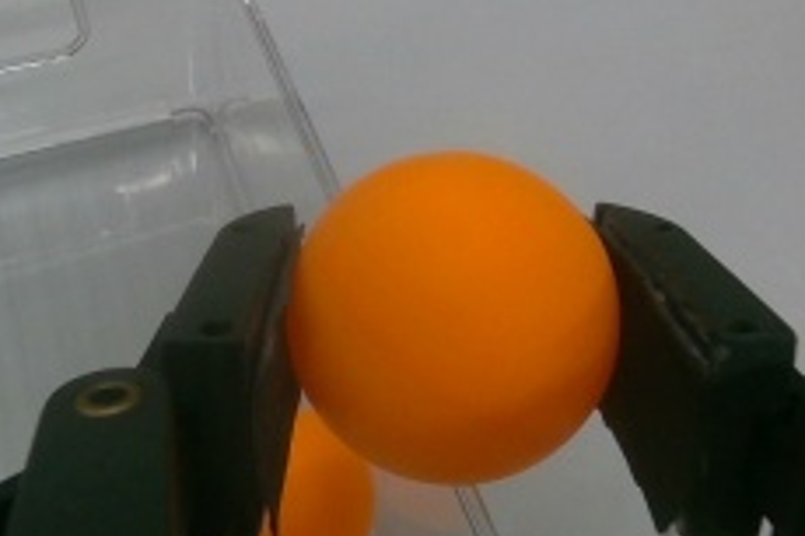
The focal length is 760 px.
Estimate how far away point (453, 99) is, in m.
0.271
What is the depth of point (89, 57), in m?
0.260
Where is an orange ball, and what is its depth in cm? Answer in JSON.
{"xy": [456, 289], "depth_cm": 6.8}
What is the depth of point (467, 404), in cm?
7.3
